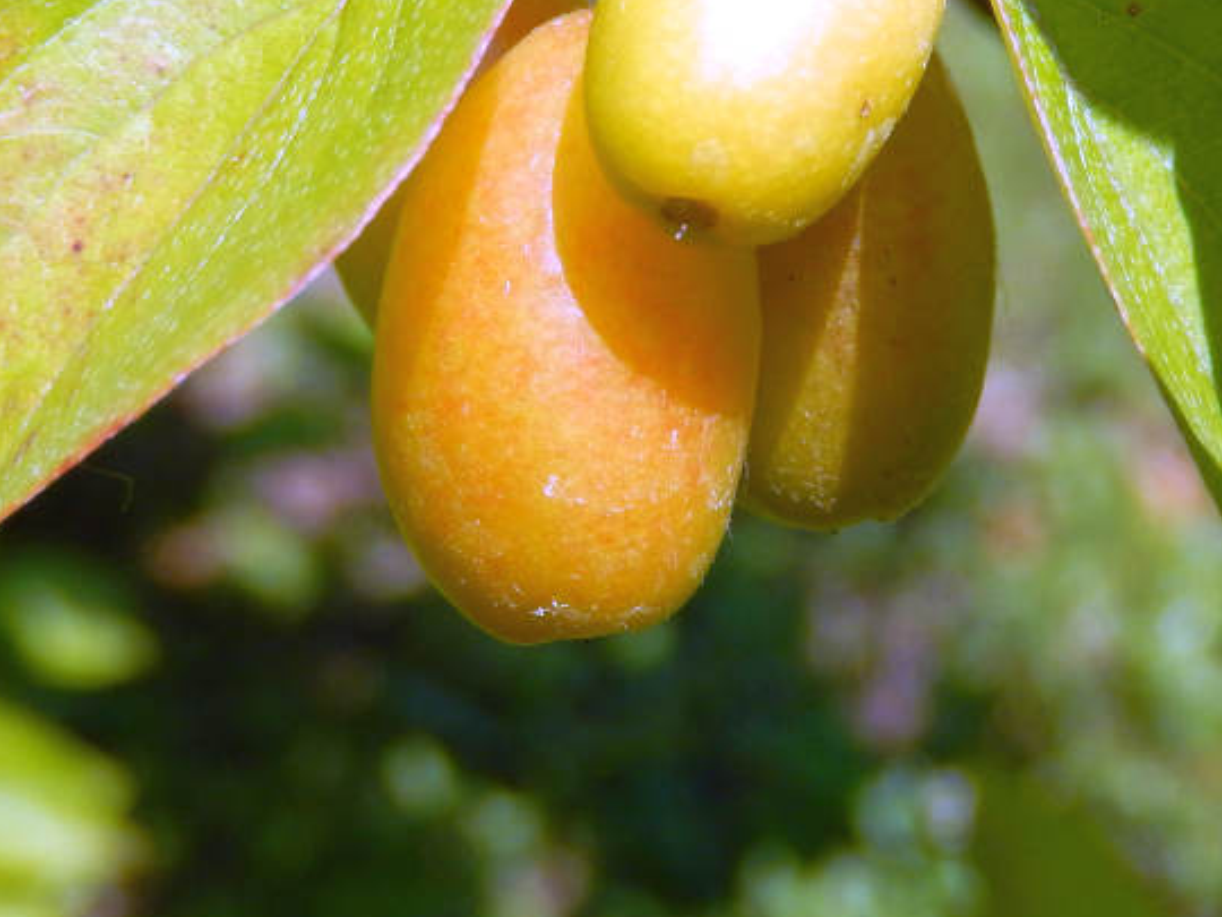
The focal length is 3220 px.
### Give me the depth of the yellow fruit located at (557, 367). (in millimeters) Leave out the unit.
115

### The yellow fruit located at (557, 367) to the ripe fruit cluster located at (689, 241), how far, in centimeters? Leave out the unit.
0.8

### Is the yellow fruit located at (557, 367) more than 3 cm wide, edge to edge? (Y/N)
N

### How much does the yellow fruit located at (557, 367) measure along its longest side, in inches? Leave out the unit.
0.8

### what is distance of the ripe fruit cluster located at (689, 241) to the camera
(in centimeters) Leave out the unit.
11.1

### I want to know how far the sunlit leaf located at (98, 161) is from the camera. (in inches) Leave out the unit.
4.4

